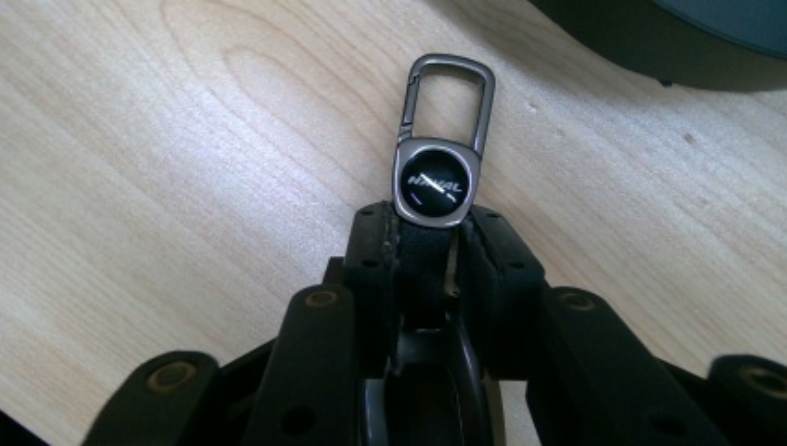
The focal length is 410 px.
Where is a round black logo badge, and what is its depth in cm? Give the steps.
Pixel: (433, 181)
Endpoints: (411, 160), (458, 208)
Span in the image = sqrt((458 - 411)^2 + (208 - 160)^2) = 67 px
Physical span: about 1.4 cm
Depth = focal length * physical span / span in the image = 410 * 1.4 / 67 = 8.6 cm
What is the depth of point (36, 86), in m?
0.114
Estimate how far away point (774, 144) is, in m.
0.101
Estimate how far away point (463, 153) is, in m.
0.084
